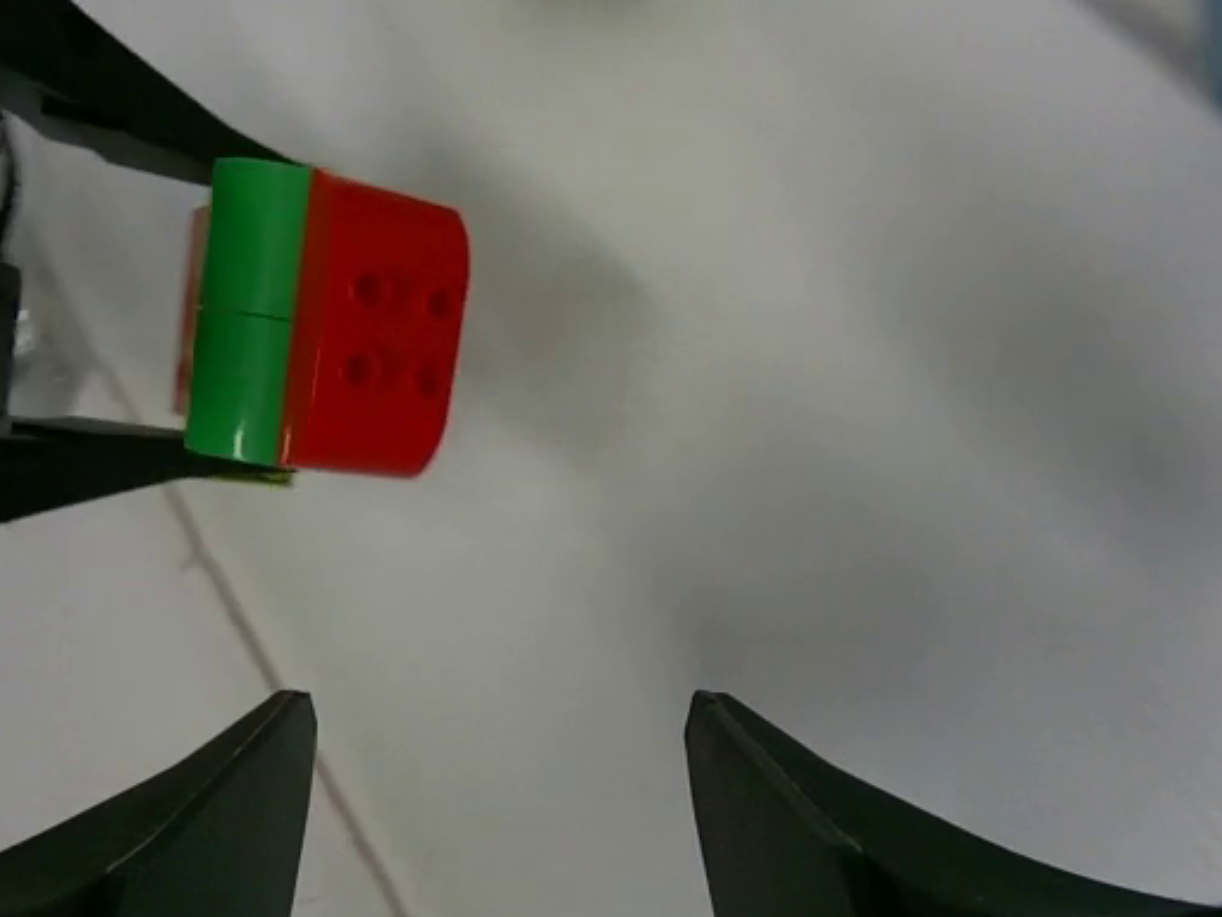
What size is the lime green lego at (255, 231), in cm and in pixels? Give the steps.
Physical size ≈ 3.2 cm
Endpoints: (245, 311), (264, 162)
Apparent size = sqrt((264 - 245)^2 + (311 - 162)^2) = 150 px
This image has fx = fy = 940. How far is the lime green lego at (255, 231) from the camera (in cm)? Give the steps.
Depth = focal length * physical size / apparent size = 940 * 3.2 / 150 = 20.1 cm
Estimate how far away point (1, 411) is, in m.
0.241
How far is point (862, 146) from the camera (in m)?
0.253
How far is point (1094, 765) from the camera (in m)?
0.230
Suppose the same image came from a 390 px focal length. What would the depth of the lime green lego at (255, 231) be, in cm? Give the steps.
Depth = focal length * physical size / apparent size = 390 * 3.2 / 150 = 8.3 cm
